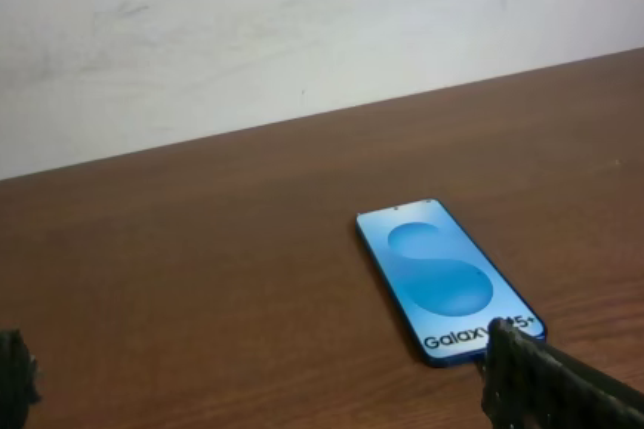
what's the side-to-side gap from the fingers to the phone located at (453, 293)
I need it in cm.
Estimate: 12.9 centimeters to the right.
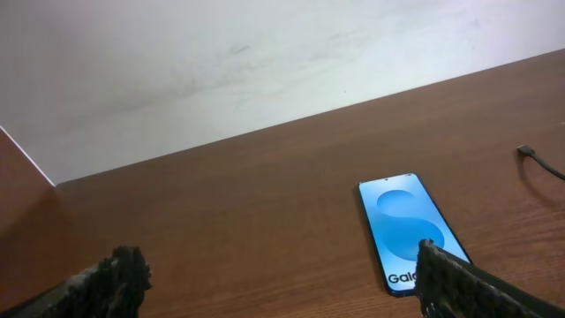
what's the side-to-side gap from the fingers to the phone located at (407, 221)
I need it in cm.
Estimate: 13.3 centimeters to the right.
